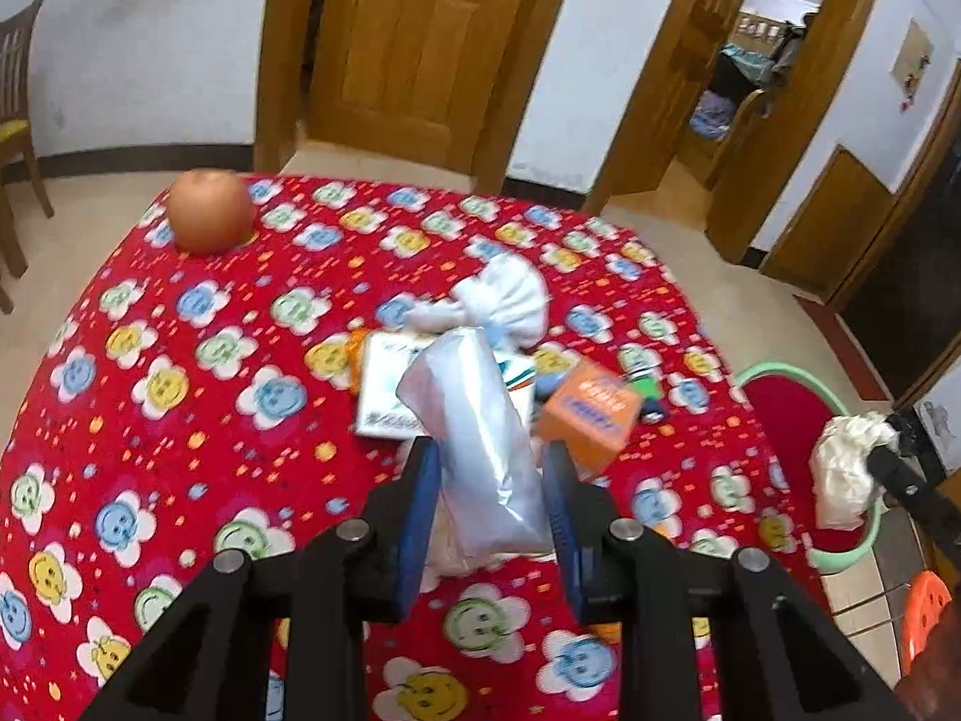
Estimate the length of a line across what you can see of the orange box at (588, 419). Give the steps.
Actual span ≈ 4.6 cm
Opposite edges: (552, 392), (624, 447)
Span in pixels = sqrt((624 - 552)^2 + (447 - 392)^2) = 91 px
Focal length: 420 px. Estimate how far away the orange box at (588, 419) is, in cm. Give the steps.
Depth = focal length * actual span / span in pixels = 420 * 4.6 / 91 = 21.2 cm
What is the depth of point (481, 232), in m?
0.38
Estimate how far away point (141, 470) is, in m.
0.15
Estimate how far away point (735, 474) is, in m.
0.26
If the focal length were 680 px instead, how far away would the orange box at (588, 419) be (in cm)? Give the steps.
Depth = focal length * actual span / span in pixels = 680 * 4.6 / 91 = 34.4 cm
